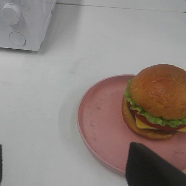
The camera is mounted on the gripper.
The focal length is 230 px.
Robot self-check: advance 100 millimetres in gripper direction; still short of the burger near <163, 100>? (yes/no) yes
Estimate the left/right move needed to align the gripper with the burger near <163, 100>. right: 150 millimetres
